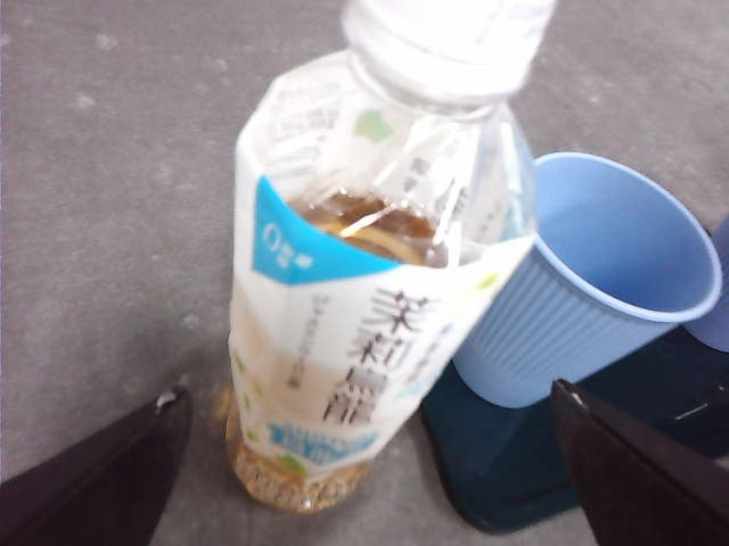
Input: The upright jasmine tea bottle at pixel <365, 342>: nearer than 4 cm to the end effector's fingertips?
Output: Yep.
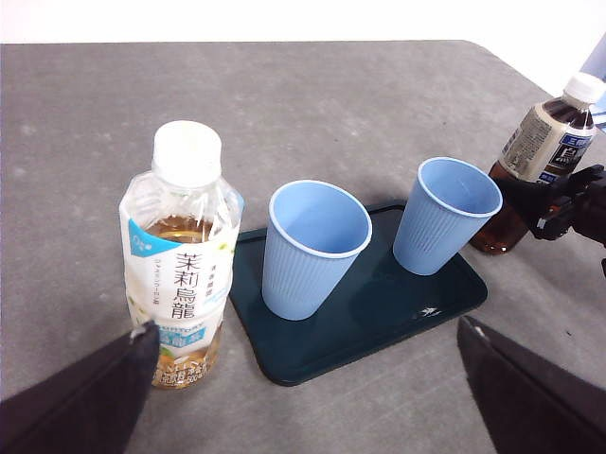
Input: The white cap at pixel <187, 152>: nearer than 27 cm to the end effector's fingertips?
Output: Yep.
